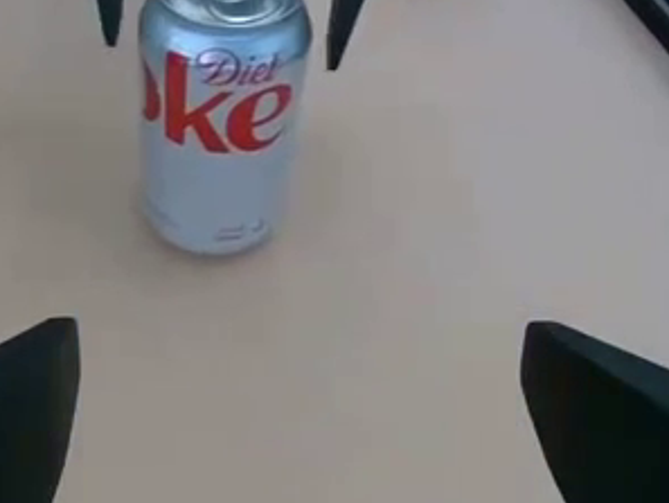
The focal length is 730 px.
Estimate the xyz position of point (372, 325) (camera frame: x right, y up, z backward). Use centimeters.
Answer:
(1.5, -3.2, -32.1)

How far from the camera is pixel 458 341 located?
32.4cm

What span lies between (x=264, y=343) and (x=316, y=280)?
42 millimetres

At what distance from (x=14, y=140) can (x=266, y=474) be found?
0.21 m

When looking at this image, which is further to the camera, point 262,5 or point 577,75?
point 577,75

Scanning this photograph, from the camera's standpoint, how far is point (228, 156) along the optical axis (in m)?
0.27

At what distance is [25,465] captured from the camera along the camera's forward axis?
0.269 ft

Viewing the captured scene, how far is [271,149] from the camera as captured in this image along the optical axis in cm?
28.3

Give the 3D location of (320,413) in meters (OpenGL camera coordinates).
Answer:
(-0.006, -0.064, -0.290)

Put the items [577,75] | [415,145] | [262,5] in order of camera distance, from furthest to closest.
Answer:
[577,75]
[415,145]
[262,5]

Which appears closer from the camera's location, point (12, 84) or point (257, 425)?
point (257, 425)

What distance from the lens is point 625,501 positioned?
3.48 inches

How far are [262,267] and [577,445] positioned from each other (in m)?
0.24

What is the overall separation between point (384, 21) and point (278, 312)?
24.4 cm

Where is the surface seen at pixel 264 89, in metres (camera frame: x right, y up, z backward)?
(-0.025, 0.057, -0.255)

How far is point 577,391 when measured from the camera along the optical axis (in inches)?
3.81

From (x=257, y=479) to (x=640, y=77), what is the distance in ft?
1.18

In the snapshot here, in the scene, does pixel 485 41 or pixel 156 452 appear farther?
pixel 485 41

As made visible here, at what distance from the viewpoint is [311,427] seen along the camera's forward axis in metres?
0.29

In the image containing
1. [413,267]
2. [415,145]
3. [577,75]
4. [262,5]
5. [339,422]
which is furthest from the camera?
[577,75]

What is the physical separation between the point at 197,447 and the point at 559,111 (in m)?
0.29

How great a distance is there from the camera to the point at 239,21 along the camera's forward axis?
24.1 cm

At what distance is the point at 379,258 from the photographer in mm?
347
